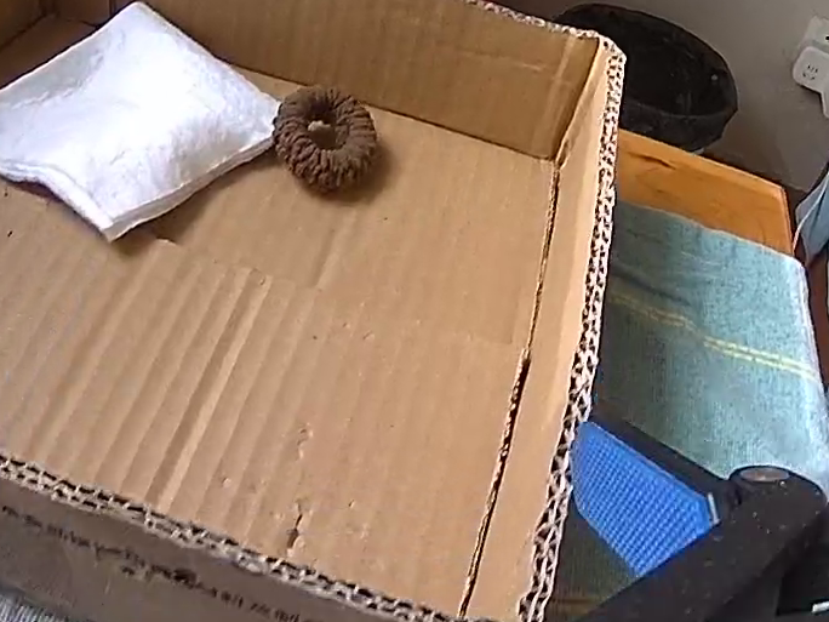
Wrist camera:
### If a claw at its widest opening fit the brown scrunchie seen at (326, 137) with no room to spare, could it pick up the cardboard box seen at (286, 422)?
no

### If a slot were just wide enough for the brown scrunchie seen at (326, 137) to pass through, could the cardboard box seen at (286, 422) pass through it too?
no

